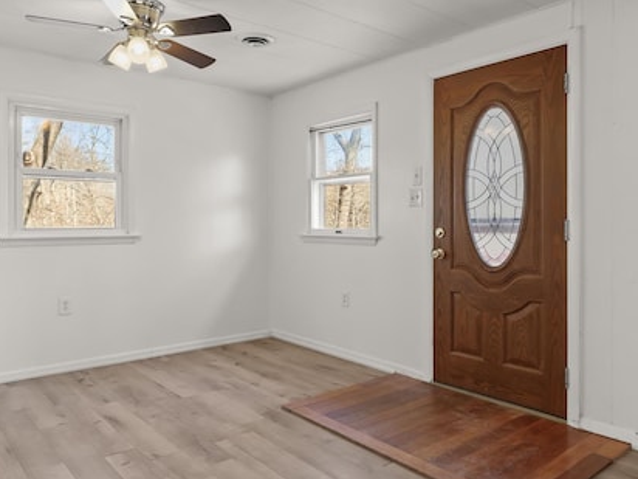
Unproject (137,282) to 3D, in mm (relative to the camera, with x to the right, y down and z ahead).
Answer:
(-1523, 363, 4563)

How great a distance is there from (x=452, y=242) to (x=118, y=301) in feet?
9.02

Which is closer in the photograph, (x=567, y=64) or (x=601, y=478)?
(x=601, y=478)

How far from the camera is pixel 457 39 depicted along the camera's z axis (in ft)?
11.7

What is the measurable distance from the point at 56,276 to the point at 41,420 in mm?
1326

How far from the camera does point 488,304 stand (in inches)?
134

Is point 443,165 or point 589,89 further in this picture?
point 443,165

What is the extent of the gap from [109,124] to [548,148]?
339 centimetres

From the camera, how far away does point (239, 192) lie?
516 cm

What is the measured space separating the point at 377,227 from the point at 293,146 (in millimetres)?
1344

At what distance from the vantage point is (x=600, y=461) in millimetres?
2501

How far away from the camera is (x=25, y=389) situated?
378cm

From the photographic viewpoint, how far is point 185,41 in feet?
12.1

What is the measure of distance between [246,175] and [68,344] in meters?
2.13

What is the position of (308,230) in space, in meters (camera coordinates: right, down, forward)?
(-0.09, -0.09, 4.90)

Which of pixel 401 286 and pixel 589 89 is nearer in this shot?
pixel 589 89

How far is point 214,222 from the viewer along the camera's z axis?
4992mm

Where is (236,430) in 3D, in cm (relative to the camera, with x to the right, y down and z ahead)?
(-46, 105, 300)

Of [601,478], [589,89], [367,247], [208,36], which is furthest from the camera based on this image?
[367,247]

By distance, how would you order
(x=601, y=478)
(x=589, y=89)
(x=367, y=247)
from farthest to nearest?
(x=367, y=247) > (x=589, y=89) > (x=601, y=478)

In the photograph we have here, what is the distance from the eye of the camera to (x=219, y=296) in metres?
5.03

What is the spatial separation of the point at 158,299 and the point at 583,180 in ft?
11.4

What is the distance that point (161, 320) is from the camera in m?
4.70
